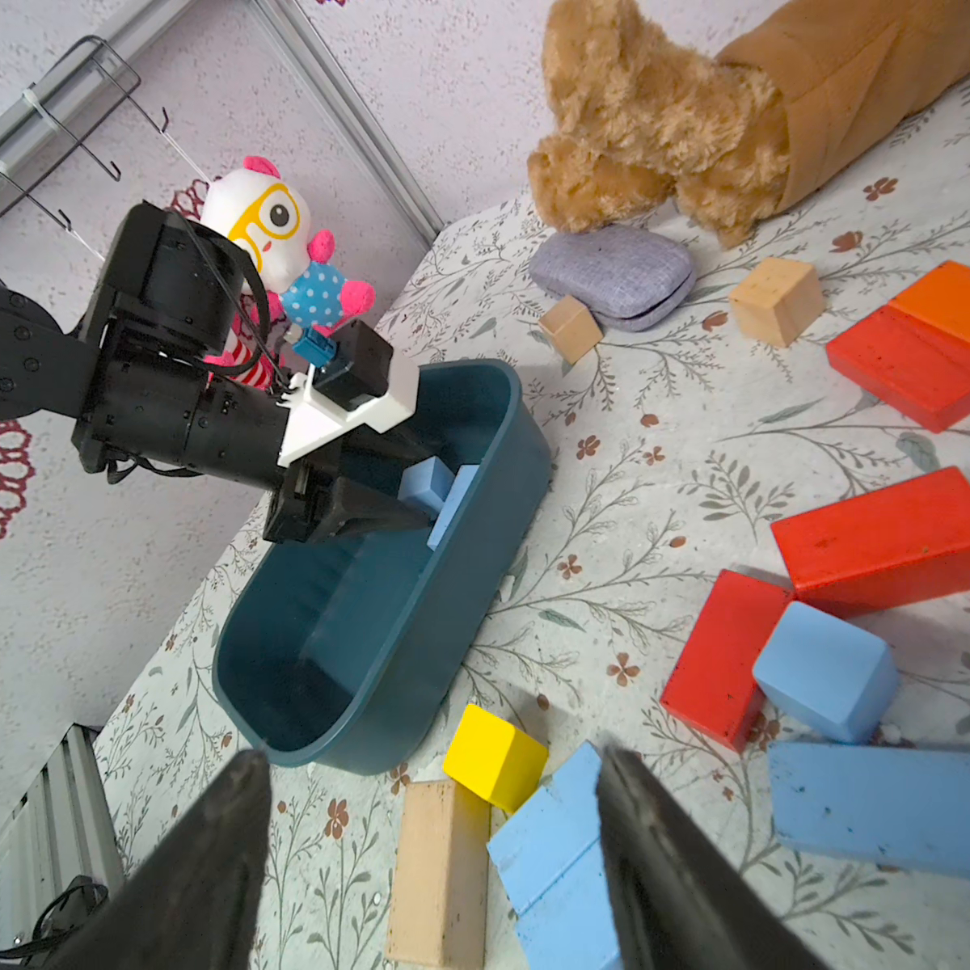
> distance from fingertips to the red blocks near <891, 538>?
Approximately 18.5 cm
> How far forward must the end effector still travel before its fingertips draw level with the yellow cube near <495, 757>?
Approximately 9.5 cm
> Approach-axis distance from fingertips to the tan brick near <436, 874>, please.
Approximately 6.6 cm
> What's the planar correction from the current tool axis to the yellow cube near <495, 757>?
Right: 2.5 cm / down: 11.6 cm
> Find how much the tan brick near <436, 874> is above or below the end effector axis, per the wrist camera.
Down: 14.5 cm
